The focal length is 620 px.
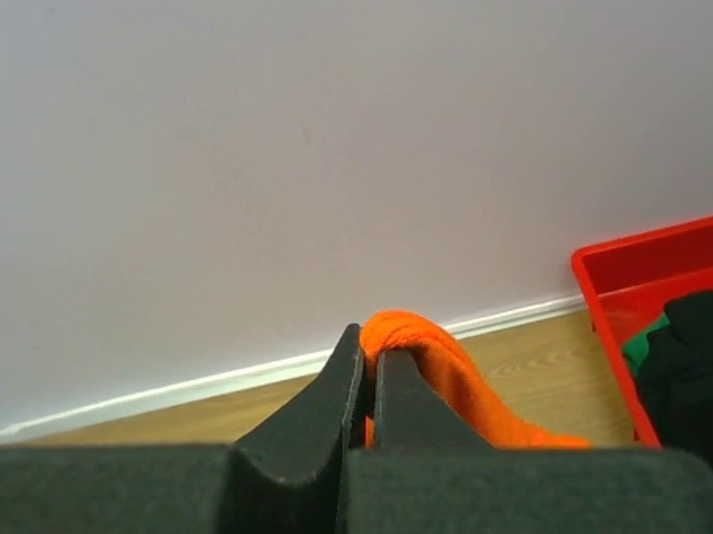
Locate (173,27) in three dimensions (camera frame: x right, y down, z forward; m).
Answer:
(-0.152, -0.200, 0.522)

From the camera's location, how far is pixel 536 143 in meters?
0.615

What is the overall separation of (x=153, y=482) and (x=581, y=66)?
0.601 meters

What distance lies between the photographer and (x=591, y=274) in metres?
0.726

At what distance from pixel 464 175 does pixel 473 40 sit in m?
0.148

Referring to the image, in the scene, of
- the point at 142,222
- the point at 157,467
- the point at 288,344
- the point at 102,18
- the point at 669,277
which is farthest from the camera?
the point at 288,344

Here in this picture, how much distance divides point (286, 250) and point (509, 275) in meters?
0.272

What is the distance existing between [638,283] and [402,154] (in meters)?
0.353

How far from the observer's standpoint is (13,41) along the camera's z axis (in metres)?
0.527

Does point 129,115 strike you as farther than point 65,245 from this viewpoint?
No

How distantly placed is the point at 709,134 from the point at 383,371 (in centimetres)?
64.1

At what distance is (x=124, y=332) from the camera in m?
0.792

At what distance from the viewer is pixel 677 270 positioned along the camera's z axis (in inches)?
28.73

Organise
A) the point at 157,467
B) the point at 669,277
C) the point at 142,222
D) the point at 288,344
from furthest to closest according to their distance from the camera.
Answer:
the point at 288,344 → the point at 669,277 → the point at 142,222 → the point at 157,467

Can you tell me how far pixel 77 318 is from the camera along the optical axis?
2.529 feet

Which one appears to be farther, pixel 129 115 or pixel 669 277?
pixel 669 277

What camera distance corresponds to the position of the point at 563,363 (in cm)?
71.5

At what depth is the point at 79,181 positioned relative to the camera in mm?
629

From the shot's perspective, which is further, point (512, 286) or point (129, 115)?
point (512, 286)

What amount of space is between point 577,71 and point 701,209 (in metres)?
0.261

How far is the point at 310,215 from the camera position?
26.46 inches

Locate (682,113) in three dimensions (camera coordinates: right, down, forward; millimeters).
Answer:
(329, -155, 595)

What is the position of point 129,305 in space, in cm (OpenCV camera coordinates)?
(-27.1, 4.6, 75.9)
